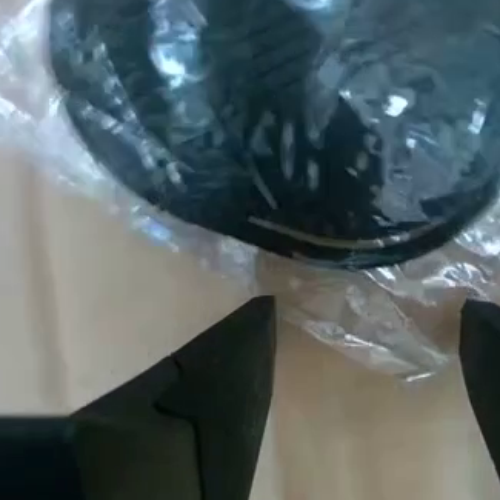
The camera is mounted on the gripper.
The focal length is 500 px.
Sliding the wrapper at (368, 313) over to the disc at (291, 90) would move it in the image in this vertical direction: up.
With the disc at (291, 90) as the reference, the wrapper at (368, 313) lies to the right in the picture.
